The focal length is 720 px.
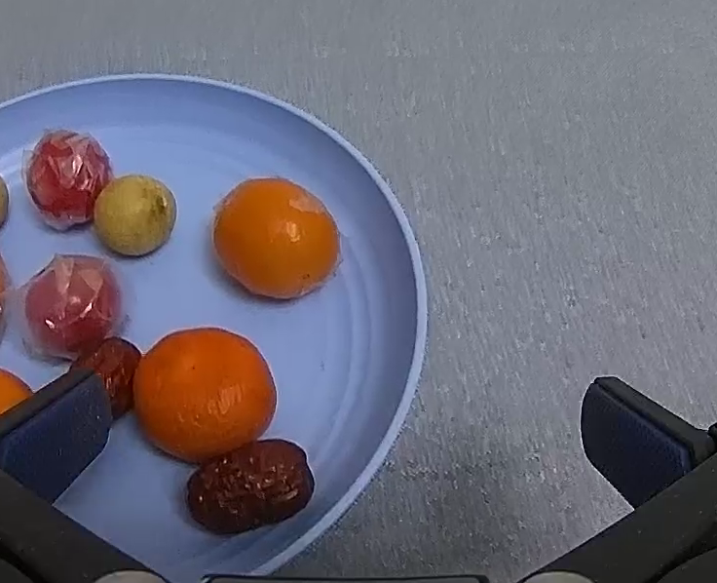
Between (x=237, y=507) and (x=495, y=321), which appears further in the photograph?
(x=495, y=321)

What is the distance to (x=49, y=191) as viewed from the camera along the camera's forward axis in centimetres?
22.7

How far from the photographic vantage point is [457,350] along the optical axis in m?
0.227

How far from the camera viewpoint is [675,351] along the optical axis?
227 millimetres

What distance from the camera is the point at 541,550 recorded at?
18.9 centimetres

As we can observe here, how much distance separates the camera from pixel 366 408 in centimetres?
20.3

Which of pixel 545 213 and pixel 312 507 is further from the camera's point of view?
pixel 545 213

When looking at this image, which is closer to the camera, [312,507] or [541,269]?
[312,507]

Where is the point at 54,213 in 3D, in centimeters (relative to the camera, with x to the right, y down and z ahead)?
(-10.2, -2.4, 23.1)

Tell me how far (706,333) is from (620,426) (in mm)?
135

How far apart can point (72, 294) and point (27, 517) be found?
13.5 centimetres

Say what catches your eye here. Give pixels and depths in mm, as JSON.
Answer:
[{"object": "large orange", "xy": [205, 394], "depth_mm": 182}, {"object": "wrapped orange", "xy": [276, 238], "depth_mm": 214}]

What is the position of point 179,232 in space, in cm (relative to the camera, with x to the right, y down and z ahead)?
(-6.0, -1.9, 24.2)

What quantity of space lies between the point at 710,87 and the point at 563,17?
0.269 feet

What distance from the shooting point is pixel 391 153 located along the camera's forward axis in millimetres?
278

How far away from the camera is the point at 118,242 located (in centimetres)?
22.8

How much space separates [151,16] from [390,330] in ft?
0.707

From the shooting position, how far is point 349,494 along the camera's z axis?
17.2cm
